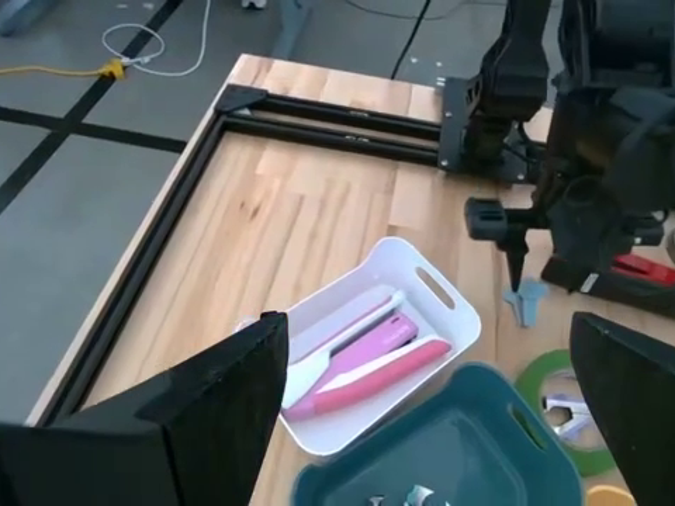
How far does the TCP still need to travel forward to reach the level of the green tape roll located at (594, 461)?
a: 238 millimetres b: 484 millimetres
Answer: a
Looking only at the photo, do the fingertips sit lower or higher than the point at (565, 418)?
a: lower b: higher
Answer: b
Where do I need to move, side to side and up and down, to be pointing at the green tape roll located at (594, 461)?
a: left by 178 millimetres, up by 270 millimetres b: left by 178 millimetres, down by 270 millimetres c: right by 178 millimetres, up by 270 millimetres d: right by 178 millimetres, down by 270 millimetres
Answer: d
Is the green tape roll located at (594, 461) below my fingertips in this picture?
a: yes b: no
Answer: a
